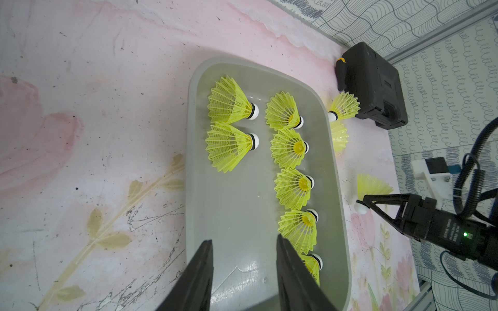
To bring the tool in line with the shuttlecock at <230, 107>, nudge it left.
Along the tool axis, the shuttlecock at <230, 107> sits beyond the tool tip by 17.2cm.
Seen from the wrist camera, the shuttlecock at <230, 107> sits off the gripper axis vertically, at 3.2cm up.
